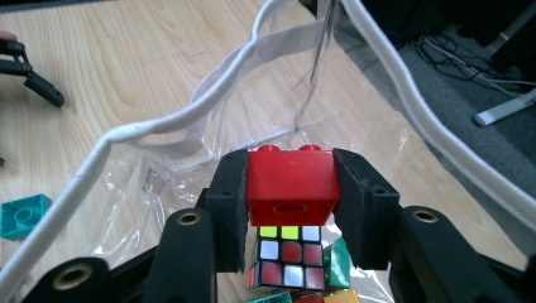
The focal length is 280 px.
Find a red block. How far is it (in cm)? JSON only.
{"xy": [292, 195], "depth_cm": 9.0}
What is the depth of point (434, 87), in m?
1.442
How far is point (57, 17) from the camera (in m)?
0.398
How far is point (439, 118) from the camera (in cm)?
134.1
